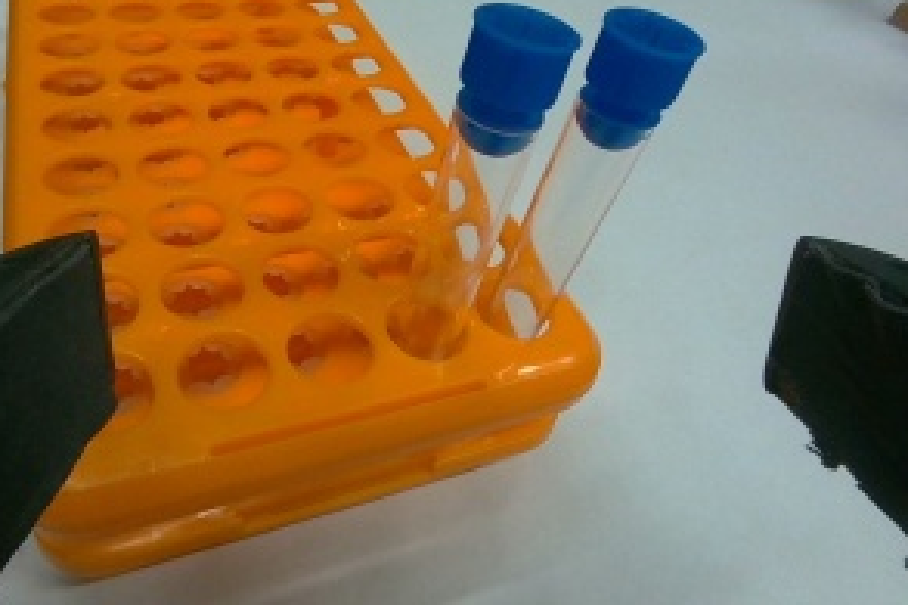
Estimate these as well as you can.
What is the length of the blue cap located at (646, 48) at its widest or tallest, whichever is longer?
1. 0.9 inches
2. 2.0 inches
1.
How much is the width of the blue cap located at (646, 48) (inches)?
0.6 inches
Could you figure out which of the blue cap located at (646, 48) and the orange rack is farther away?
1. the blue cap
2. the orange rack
2.
